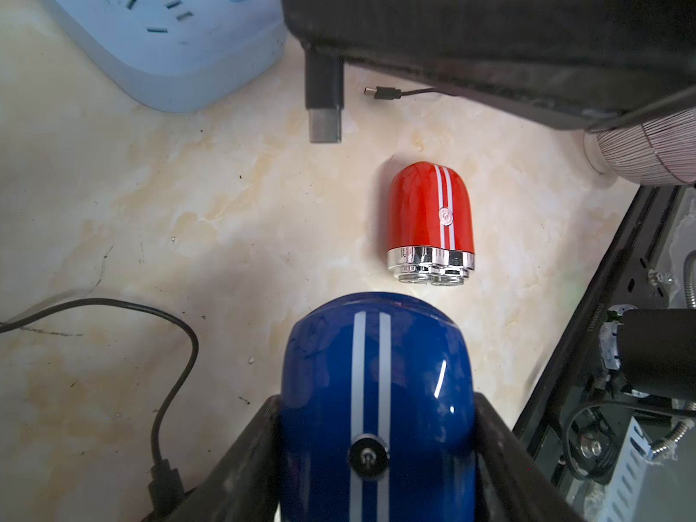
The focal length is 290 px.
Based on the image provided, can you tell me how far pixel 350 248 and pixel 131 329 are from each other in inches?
4.42

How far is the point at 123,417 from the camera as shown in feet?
0.435

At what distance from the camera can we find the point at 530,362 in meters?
0.216

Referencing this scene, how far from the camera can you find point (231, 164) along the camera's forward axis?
163 millimetres

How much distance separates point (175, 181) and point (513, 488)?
17.4 centimetres

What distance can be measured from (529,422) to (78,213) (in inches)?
11.31

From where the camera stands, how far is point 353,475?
0.071 m

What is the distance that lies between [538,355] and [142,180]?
0.279 metres

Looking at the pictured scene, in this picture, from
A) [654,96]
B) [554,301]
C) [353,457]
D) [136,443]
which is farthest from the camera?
[554,301]

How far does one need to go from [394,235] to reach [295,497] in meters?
0.124

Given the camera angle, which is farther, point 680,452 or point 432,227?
point 680,452

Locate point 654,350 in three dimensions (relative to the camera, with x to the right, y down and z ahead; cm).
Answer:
(22.6, 6.2, 19.9)

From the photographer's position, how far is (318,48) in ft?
0.222

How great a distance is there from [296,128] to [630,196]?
374mm

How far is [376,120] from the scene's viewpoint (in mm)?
201

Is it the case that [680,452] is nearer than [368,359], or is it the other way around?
[368,359]

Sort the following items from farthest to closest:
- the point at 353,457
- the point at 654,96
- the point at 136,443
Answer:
the point at 136,443, the point at 353,457, the point at 654,96

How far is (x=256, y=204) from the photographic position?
0.165 m

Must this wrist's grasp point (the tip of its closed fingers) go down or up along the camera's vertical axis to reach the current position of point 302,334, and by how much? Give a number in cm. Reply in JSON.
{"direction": "up", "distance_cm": 2.9}

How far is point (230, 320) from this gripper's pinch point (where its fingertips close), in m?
0.088

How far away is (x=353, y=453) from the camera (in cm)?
7.2

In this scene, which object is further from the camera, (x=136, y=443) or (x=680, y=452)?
(x=680, y=452)

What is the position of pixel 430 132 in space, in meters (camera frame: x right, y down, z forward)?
(0.064, -0.093, 0.217)

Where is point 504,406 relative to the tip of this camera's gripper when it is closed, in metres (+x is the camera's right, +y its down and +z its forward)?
(0.103, 0.048, 0.104)

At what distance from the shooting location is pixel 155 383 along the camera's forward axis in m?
0.138

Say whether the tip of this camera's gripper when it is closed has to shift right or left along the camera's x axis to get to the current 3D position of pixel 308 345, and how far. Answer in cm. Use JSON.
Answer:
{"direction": "left", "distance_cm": 1.8}

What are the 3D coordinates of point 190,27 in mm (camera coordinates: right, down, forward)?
(-72, -100, 136)
